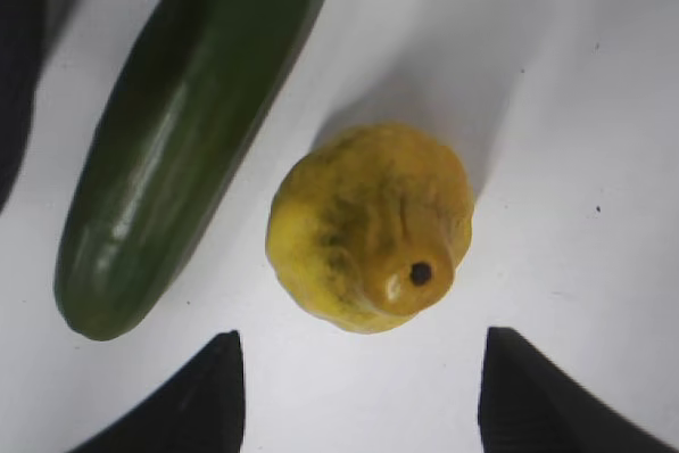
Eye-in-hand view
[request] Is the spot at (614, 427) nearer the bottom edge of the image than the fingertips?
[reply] Yes.
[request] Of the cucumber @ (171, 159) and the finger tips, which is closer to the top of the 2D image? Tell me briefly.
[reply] The cucumber @ (171, 159) is closer to the top edge than the finger tips.
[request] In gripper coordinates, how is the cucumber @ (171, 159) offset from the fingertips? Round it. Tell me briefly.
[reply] About 7 cm to the left, 2 cm up and 10 cm forward.
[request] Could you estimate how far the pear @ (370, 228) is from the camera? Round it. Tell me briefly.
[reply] I'd say 16 cm.
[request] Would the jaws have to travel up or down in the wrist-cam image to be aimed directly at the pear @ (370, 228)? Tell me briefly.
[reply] That's a move up.
